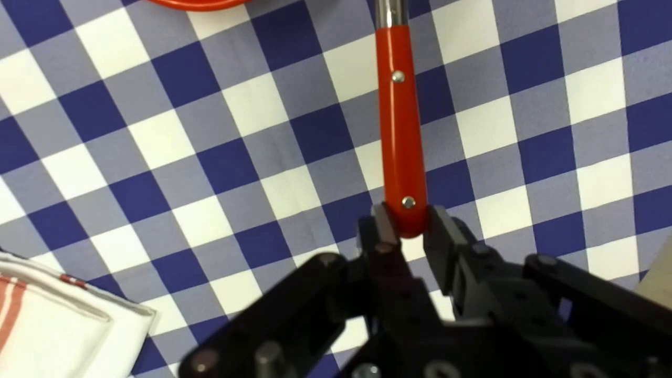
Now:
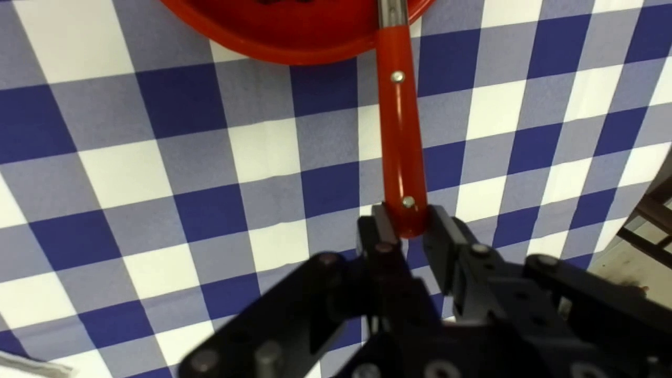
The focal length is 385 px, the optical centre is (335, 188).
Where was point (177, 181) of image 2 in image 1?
[196, 141]
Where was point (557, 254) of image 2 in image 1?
[623, 185]
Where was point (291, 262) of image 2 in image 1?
[305, 209]
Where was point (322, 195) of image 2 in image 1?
[315, 139]
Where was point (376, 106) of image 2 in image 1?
[339, 47]
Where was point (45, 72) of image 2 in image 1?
[97, 68]
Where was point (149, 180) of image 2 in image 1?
[176, 143]
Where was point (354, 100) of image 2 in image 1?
[317, 46]
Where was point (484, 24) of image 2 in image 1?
out of view
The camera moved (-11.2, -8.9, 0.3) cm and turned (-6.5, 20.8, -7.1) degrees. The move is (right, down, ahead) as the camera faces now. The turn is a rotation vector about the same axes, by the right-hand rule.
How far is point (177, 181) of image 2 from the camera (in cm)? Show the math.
Same point in image 1: (196, 141)
Lens distortion: small
Without the rotation = (196, 141) rotated by (6.5, -20.8, 7.1) degrees = (10, 47)
Disparity in x = 10 - 177 = -167 px
Pixels from centre = 10 - 335 = -325 px
Depth = (focal length * move right - pixels from centre * move ahead) / disparity = (385 * (-11.2) - (-325) * 0.3) / (-167) = (-4312 - (-97.5)) / (-167) = -4214.5 / (-167) = 25.2 cm
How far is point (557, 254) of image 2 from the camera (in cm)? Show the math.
Same point in image 1: (623, 185)
Lens distortion: small
Without the rotation = (623, 185) rotated by (6.5, -20.8, 7.1) degrees = (447, 167)
Disparity in x = 447 - 557 = -110 px
Pixels from centre = 447 - 335 = 112 px
Depth = (focal length * move right - pixels from centre * move ahead) / disparity = (385 * (-11.2) - 112 * 0.3) / (-110) = (-4312 - 33.6) / (-110) = -4345.6 / (-110) = 39.5 cm
